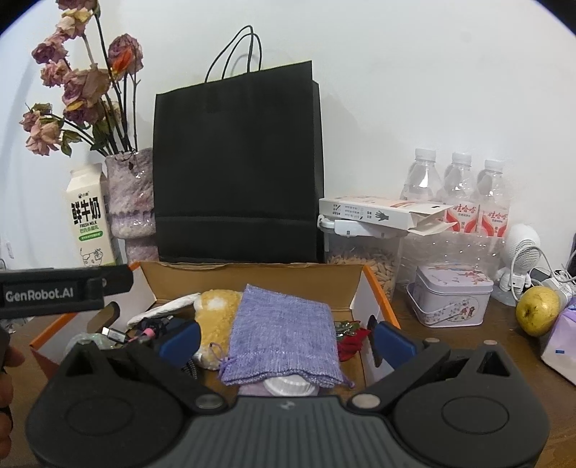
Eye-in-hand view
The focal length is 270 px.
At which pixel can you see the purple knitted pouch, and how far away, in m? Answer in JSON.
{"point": [284, 338], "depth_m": 0.213}
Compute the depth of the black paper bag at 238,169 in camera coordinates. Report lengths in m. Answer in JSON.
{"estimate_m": 0.328}
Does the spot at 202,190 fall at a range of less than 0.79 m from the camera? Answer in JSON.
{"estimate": true}
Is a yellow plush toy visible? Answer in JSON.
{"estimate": true}
